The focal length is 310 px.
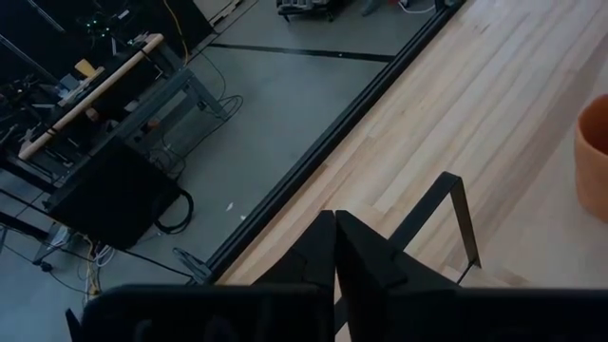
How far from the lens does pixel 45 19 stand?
2.92 metres

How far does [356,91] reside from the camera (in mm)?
2401

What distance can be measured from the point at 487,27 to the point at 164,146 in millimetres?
3203

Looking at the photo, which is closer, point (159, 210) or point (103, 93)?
point (103, 93)

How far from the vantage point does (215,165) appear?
259.4cm

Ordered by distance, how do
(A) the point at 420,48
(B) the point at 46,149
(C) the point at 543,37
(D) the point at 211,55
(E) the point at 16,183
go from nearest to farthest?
(C) the point at 543,37, (A) the point at 420,48, (B) the point at 46,149, (E) the point at 16,183, (D) the point at 211,55

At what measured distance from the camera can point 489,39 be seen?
0.51 m

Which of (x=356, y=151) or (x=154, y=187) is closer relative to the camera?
(x=356, y=151)

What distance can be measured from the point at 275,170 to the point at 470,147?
6.145 feet

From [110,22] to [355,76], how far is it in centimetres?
220.5

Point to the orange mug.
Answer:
[596, 153]

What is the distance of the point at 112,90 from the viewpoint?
2271mm

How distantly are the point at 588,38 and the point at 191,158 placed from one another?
2.82 metres

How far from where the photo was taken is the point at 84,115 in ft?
7.02

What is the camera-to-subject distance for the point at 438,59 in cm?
54.0

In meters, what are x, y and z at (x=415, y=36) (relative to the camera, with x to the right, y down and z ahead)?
(0.211, -0.265, 0.588)

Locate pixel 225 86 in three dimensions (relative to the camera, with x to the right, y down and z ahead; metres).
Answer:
(-0.938, -1.018, 3.582)

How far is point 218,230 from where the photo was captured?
207.6cm
